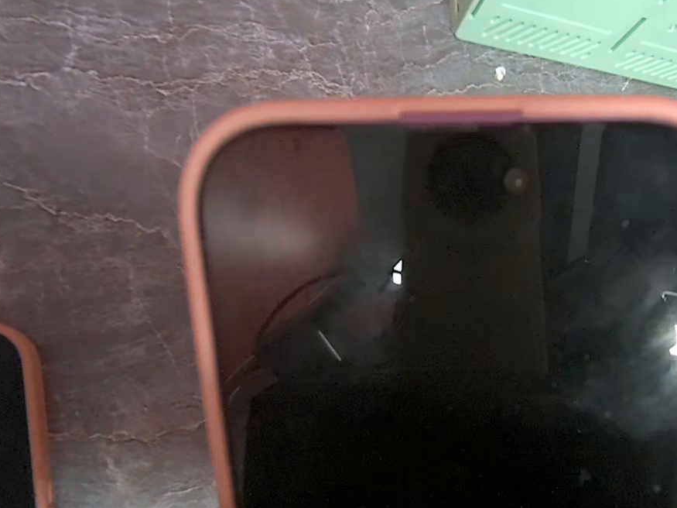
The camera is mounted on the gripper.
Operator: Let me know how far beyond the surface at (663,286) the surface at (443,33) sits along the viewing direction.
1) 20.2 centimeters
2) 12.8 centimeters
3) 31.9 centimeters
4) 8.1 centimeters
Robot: 1)
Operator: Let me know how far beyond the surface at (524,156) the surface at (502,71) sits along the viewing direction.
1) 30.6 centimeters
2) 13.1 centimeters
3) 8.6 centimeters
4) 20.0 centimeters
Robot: 4)
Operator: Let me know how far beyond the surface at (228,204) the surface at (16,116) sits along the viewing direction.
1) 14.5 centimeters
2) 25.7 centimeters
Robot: 1)
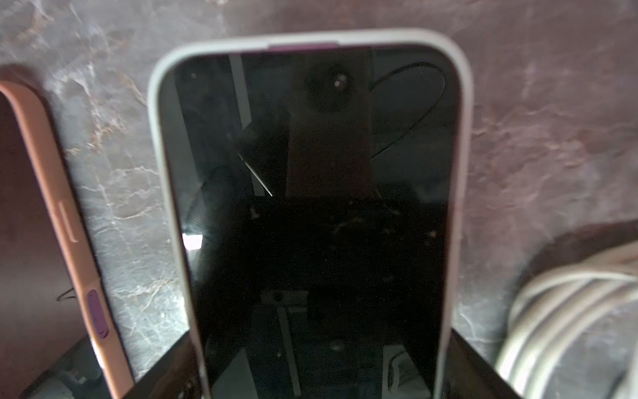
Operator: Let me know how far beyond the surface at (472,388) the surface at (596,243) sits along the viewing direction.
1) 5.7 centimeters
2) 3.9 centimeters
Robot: 2)
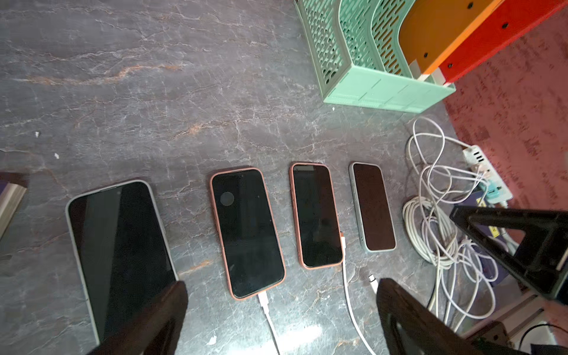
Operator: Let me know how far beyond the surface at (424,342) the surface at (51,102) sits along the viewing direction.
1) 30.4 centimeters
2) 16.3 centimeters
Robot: 2)
